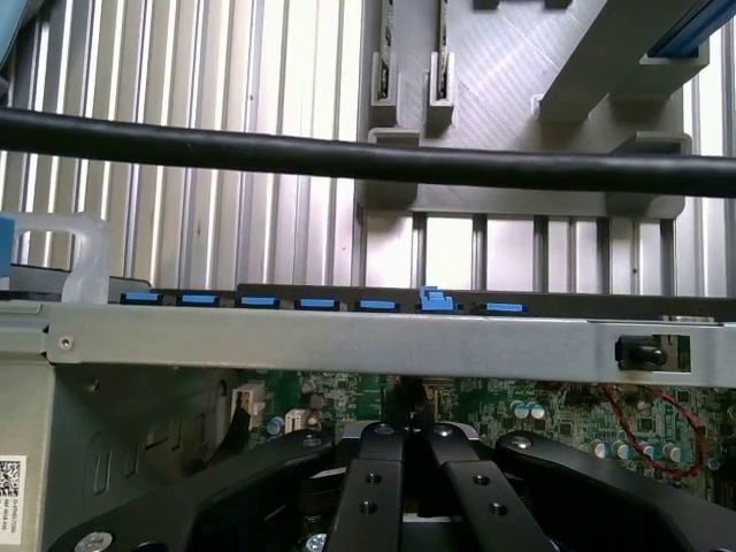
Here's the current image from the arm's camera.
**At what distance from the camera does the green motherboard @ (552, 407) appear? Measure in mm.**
Its depth is about 264 mm.

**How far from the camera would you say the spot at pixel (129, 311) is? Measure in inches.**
Depth: 5.1 in.

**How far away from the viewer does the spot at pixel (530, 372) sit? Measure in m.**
It's about 0.121 m away.

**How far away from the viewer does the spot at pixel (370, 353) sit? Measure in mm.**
The depth is 124 mm.

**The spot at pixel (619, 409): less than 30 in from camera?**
yep

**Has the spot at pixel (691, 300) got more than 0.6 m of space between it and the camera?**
nope

